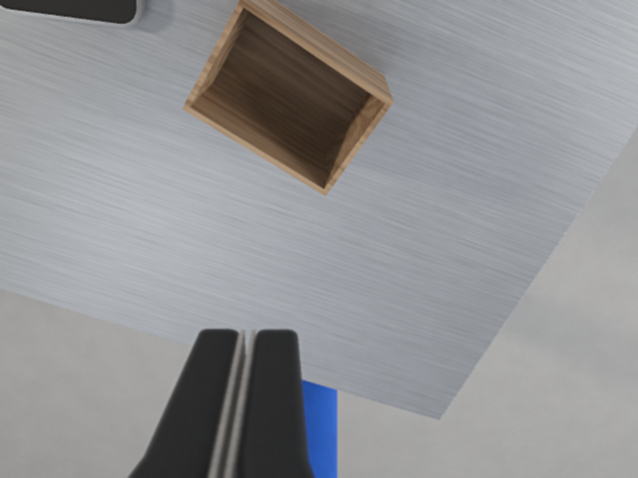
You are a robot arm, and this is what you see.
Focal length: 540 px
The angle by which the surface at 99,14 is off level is 0°.
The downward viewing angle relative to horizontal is 62°.
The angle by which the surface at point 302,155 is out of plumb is 0°.
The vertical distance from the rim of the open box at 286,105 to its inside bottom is 0.05 m.
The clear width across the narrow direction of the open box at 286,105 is 0.05 m.
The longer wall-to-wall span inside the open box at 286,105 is 0.07 m.
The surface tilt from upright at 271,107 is 90°.
